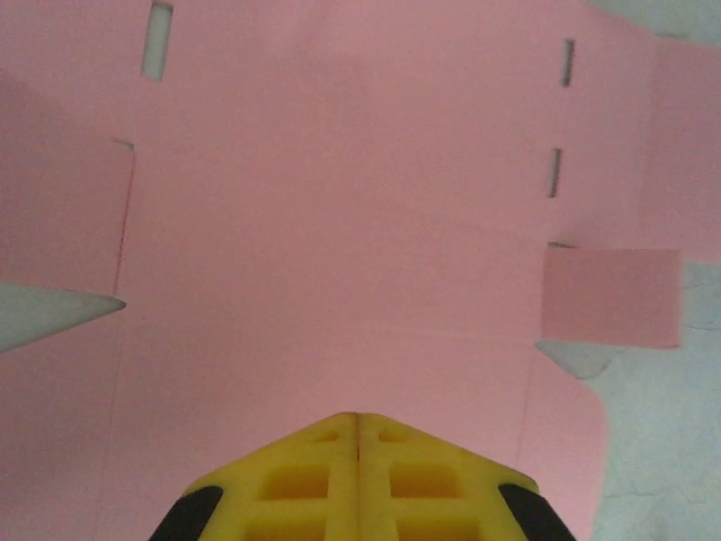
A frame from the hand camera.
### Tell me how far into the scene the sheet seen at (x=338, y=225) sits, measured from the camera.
13.8 cm

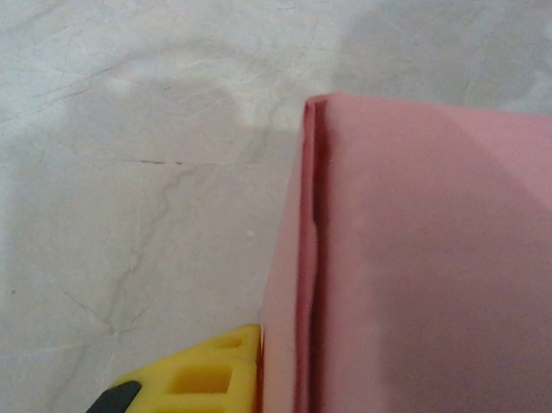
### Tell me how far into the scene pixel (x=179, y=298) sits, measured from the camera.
12.7 cm

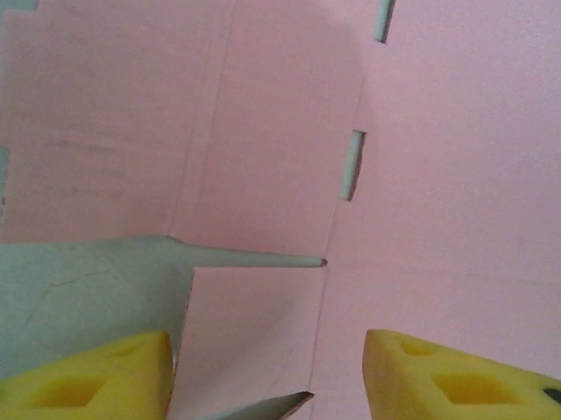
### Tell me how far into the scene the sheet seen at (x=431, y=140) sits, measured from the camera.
12.7 cm

